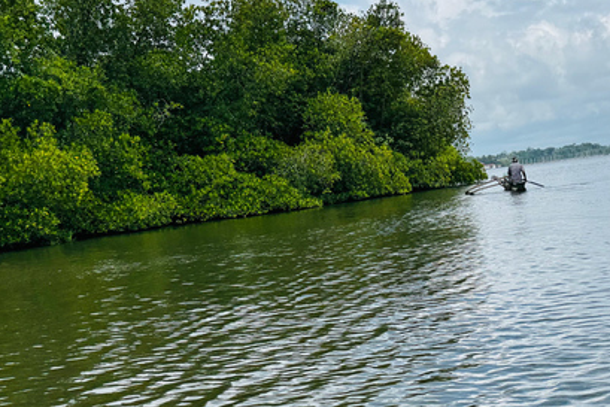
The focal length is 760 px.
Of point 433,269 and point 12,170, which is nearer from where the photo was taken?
point 433,269

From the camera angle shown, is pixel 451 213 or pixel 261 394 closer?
pixel 261 394

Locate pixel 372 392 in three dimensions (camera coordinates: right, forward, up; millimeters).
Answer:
(1101, 12338, -3119)

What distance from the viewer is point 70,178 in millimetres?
59900

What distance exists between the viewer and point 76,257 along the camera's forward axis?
4526cm

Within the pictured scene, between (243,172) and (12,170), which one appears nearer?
(12,170)

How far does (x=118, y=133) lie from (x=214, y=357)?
60.6m

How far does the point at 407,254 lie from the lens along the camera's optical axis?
102 ft

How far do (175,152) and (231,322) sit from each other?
203 feet

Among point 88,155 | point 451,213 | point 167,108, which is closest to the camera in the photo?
point 451,213

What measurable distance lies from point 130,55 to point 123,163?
598 inches

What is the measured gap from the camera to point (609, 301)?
17113 millimetres

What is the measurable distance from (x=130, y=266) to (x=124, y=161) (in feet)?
115

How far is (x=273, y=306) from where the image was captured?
855 inches

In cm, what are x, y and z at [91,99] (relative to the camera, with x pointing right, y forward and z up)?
(-1855, 7106, 912)

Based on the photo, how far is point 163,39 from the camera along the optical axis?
8323cm

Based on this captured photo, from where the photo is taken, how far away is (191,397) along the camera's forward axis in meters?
13.3

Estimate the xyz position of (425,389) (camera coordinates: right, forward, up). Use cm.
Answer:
(196, 1210, -304)

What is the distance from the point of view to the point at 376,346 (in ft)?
51.2

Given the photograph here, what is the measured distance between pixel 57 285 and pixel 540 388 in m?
24.6

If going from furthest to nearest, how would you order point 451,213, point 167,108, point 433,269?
point 167,108, point 451,213, point 433,269

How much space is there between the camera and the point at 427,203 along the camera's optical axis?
223 ft

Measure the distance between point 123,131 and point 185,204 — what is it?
353 inches
